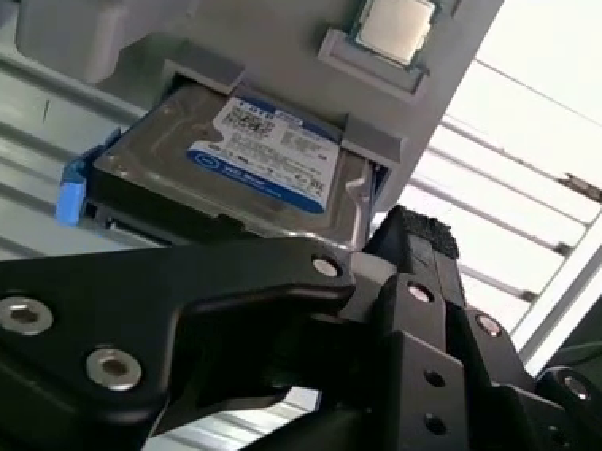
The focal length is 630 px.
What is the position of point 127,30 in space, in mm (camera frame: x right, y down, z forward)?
(-61, -69, 238)

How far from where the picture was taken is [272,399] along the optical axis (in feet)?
0.37

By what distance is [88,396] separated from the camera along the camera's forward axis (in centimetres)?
7.0

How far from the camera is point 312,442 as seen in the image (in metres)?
0.08

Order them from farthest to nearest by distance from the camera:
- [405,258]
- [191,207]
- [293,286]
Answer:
[191,207] > [405,258] > [293,286]

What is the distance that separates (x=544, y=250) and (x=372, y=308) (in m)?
0.30

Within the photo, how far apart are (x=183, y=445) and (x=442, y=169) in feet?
1.00

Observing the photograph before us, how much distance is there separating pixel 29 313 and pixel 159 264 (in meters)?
0.02

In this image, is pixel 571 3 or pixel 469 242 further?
pixel 469 242

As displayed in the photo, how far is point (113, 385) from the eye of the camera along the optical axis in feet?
0.24

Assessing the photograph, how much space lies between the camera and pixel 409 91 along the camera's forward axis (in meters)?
0.34

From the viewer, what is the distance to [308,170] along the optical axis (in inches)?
11.38

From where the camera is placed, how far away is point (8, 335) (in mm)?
74

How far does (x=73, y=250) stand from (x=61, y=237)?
0.036 ft

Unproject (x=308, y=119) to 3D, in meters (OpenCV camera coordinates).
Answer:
(0.005, -0.056, 0.347)

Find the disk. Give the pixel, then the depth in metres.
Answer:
(256,150), 0.287 metres

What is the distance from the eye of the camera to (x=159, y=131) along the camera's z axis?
0.27 metres

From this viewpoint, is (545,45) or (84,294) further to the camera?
(545,45)
